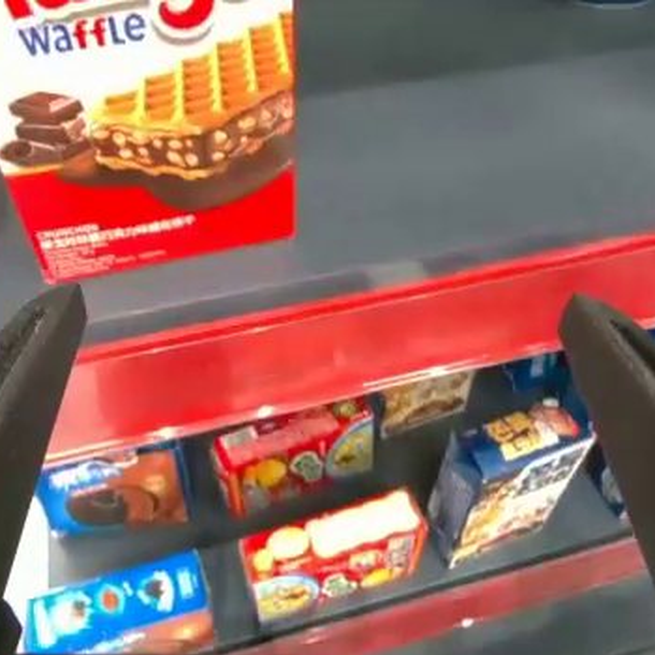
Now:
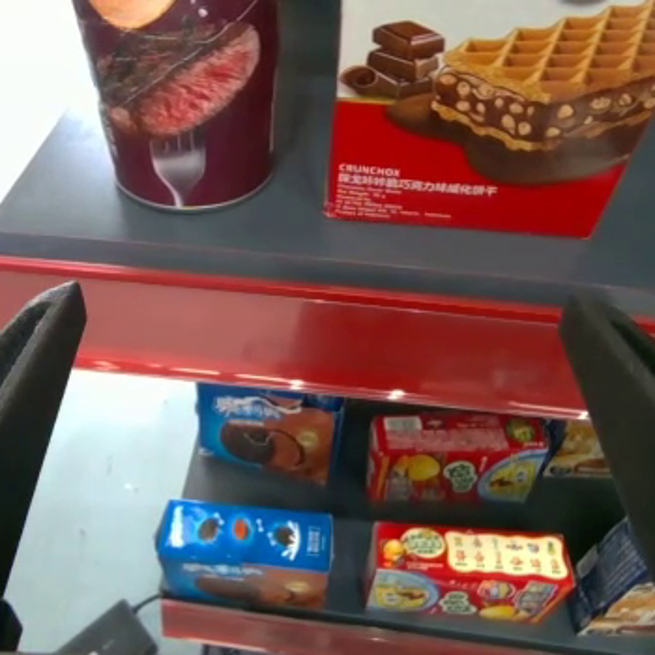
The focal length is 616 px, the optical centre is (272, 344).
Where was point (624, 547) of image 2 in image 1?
[453, 478]
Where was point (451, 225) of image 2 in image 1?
[169, 259]
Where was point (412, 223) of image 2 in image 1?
[132, 267]
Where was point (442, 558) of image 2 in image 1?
[309, 551]
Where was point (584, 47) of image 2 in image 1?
[209, 80]
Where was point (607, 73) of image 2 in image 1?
[239, 97]
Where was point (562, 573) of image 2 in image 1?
[415, 522]
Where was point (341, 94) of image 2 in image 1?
[6, 170]
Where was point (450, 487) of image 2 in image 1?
[302, 480]
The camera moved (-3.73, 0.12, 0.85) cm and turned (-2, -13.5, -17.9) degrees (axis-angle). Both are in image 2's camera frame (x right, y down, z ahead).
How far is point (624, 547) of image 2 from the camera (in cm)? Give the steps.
Match in image 1: (453, 478)
Lens distortion: small
Without the rotation = (453, 478) rotated by (2, 13.5, 17.9) degrees = (567, 544)
Shift in x = 567 − 624 = -57 px
Pixels from centre = 567 − 272 = 295 px
Depth = (focal length × move right − pixels from centre × move ahead) ÷ shift = (616 × (-3.73) − 295 × 0.85) ÷ (-57) = (-2297.68 − 250.75) ÷ (-57) = -2548.43 ÷ (-57) = 44.7 cm
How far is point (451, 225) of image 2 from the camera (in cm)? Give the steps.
Match in image 1: (169, 259)
Lens distortion: small
Without the rotation = (169, 259) rotated by (2, 13.5, 17.9) degrees = (347, 233)
Shift in x = 347 − 451 = -104 px
Pixels from centre = 347 − 272 = 75 px
Depth = (focal length × move right − pixels from centre × move ahead) ÷ shift = (616 × (-3.73) − 75 × 0.85) ÷ (-104) = (-2297.68 − 63.75) ÷ (-104) = -2361.43 ÷ (-104) = 22.7 cm
